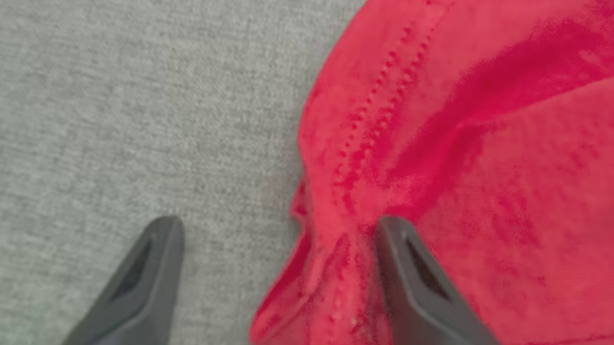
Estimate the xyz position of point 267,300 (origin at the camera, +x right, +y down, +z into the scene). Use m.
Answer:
(-0.007, 0.023, 0.090)

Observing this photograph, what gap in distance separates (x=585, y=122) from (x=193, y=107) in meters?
0.086

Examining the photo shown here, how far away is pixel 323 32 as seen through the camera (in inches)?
5.38

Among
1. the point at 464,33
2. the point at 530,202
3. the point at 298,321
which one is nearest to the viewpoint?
the point at 298,321

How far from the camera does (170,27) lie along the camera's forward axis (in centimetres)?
12.8

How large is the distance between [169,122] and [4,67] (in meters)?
0.040

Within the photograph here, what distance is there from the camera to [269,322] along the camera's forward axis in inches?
3.47

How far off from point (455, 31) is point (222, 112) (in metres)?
0.060

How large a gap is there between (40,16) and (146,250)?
7.3 cm

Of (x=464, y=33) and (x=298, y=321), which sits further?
(x=464, y=33)

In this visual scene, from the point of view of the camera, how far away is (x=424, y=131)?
0.115 m

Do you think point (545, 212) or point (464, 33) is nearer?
point (545, 212)

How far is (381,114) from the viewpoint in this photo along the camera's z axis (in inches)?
4.52

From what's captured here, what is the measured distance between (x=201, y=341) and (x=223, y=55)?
7.0 cm

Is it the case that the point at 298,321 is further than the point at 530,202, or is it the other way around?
the point at 530,202

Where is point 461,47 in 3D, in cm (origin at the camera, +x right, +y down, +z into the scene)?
(3.7, -3.0, 12.4)

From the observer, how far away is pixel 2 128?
0.103 metres

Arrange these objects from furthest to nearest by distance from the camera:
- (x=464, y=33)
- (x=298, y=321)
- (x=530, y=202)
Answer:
1. (x=464, y=33)
2. (x=530, y=202)
3. (x=298, y=321)

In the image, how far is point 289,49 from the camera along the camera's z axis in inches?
5.14

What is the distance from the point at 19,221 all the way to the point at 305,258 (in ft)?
0.176

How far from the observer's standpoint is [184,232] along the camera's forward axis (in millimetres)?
96

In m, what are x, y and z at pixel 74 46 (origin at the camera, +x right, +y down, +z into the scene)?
(-0.055, -0.030, 0.119)

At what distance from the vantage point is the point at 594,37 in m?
0.130
